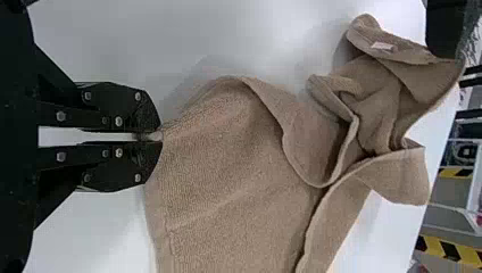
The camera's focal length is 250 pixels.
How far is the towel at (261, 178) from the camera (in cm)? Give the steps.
Real size: about 32.9 cm
Opposite edges: (150, 228), (442, 99)
Size in pixels = sqrt((442 - 150)^2 + (228 - 99)^2) = 319 px
Depth = focal length * real size / size in pixels = 250 * 32.9 / 319 = 25.8 cm
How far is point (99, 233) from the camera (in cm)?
19.4
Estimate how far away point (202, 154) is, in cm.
23.7
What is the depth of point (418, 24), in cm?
51.0
